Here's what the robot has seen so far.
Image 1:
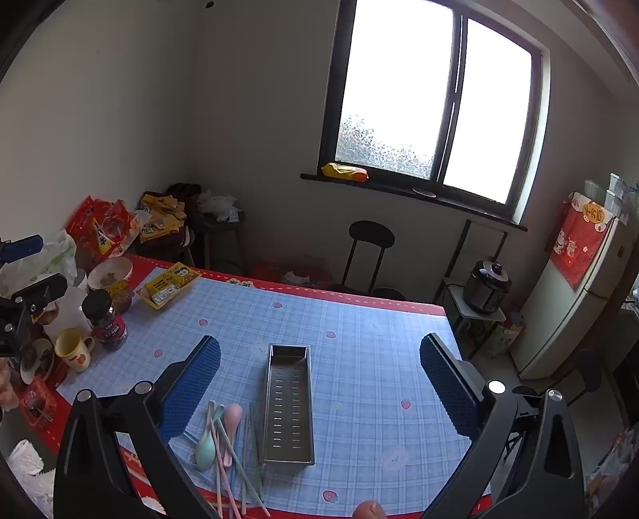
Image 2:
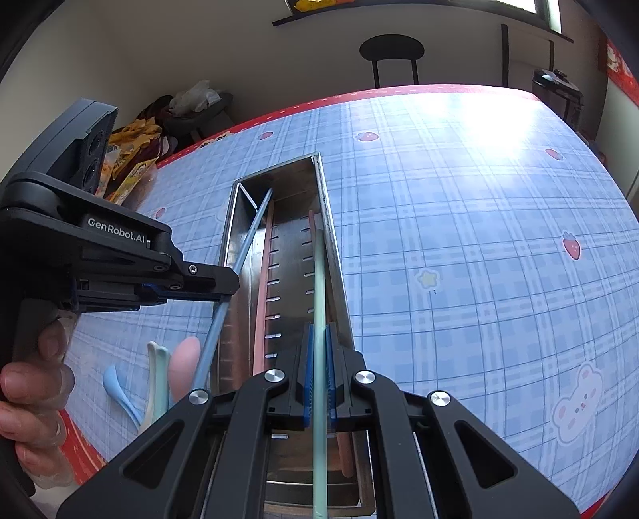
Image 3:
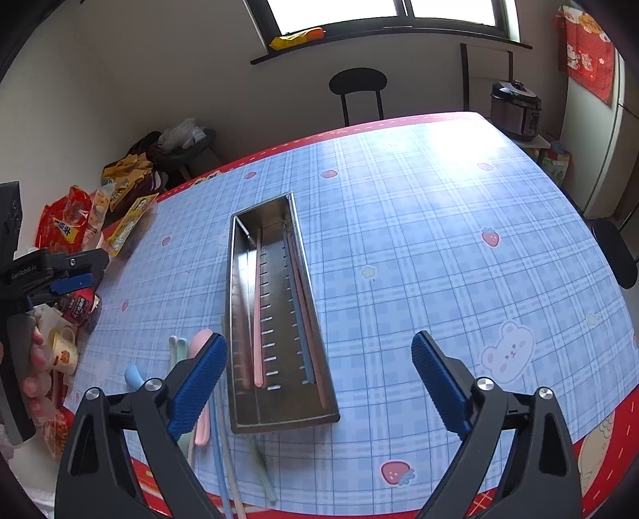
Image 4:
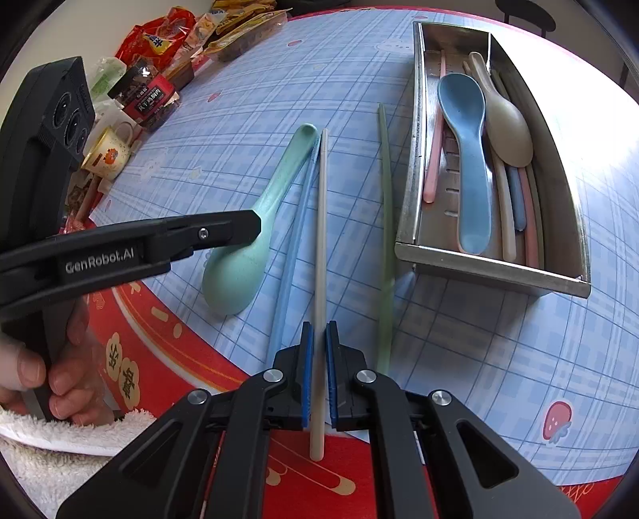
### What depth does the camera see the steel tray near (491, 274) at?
3.0 in

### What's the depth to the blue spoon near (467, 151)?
4.2 in

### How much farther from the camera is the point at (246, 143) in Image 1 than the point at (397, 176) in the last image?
42.1 in

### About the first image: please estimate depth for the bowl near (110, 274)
25.9 in

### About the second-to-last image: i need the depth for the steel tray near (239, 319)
9.9 in

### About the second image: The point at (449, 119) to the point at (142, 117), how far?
45.9 in

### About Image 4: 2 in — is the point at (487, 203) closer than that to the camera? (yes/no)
No

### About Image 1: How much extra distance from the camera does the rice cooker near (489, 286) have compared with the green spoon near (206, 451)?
31.6 in

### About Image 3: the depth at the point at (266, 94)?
37.7 in

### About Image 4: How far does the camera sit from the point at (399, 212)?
5.4 in

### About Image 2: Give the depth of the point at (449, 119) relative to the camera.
10.3 in

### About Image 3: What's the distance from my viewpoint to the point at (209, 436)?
7.7 in

